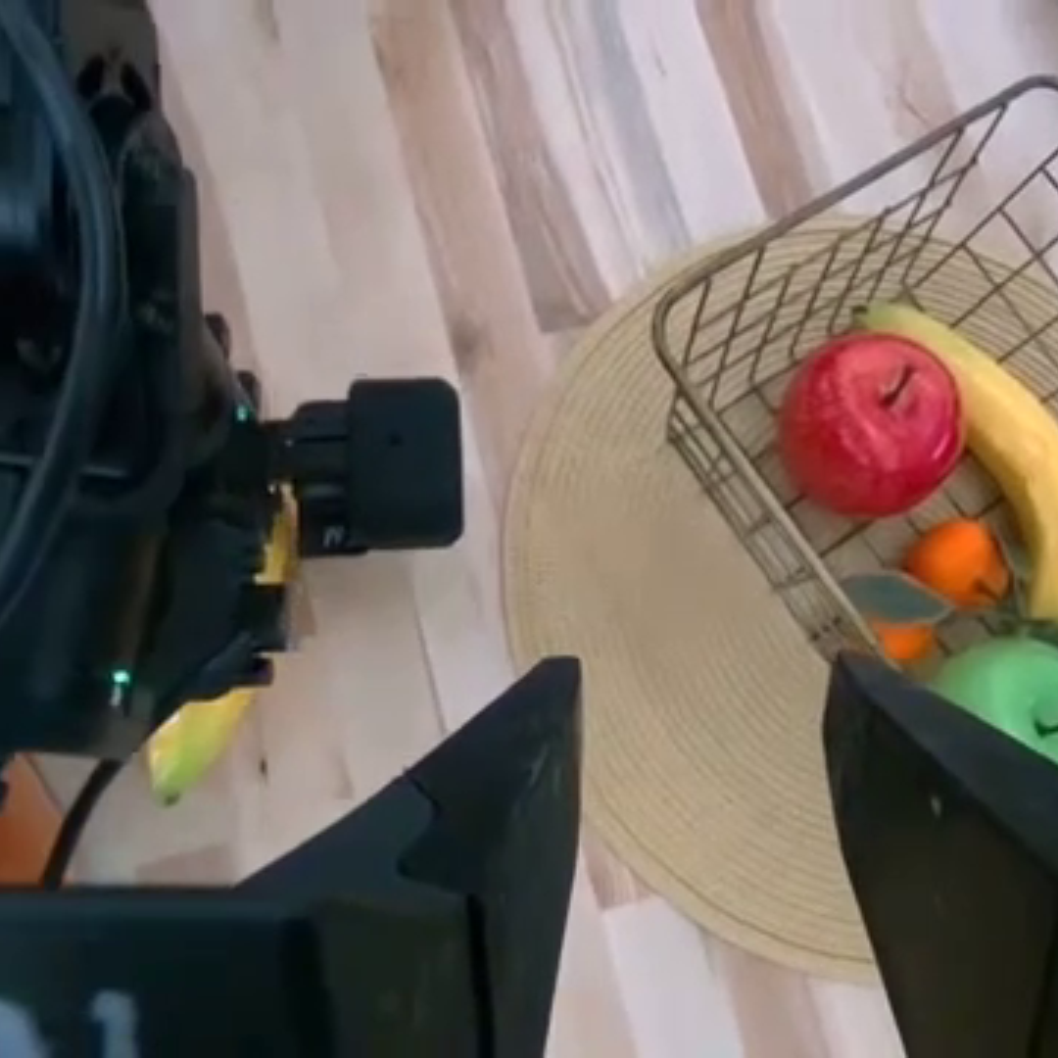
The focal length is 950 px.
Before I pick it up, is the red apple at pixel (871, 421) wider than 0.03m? yes
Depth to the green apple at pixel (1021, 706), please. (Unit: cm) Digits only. 38.6
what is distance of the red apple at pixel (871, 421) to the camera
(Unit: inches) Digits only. 15.8
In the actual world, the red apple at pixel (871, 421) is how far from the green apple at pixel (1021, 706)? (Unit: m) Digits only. 0.132
